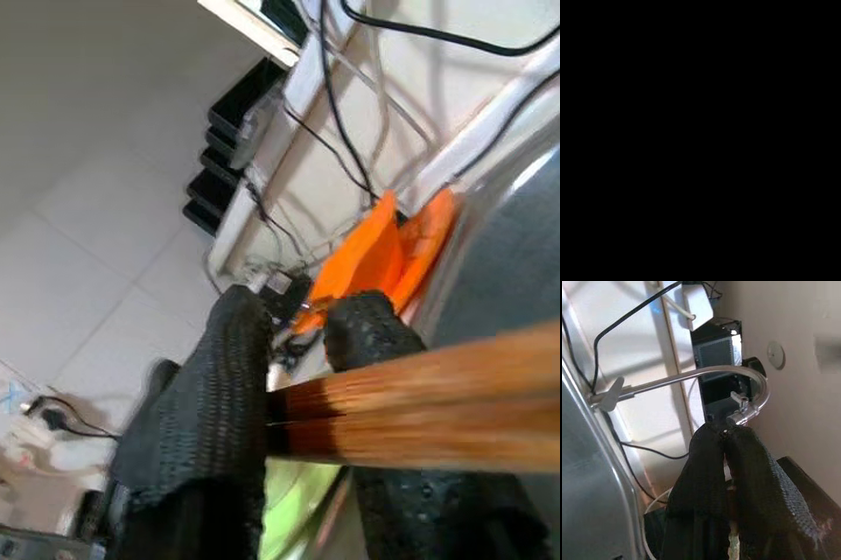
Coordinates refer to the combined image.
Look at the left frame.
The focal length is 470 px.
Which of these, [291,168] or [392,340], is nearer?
[392,340]

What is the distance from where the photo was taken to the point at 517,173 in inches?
16.07

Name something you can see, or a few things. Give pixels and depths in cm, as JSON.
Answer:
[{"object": "chopsticks", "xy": [459, 395], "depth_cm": 7.6}]

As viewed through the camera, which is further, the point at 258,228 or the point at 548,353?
the point at 258,228

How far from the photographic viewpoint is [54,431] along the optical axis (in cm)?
87.6

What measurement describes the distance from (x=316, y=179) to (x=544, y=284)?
382 mm

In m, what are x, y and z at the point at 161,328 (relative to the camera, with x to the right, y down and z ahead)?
(-0.249, 0.101, 0.984)

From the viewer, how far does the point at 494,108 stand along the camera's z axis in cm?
48.8

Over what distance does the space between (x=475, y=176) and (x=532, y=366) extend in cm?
46.5

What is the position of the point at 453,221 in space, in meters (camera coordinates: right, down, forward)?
(0.168, -0.057, 0.455)

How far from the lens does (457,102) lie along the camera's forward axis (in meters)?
0.51

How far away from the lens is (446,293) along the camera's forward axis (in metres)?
0.40

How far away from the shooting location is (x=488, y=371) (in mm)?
75

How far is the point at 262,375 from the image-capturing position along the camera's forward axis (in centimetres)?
7.6

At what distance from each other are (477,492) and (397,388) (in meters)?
0.02

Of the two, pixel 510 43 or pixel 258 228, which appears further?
pixel 258 228

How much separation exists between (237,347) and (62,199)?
107.5cm

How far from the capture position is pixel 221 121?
0.74 meters
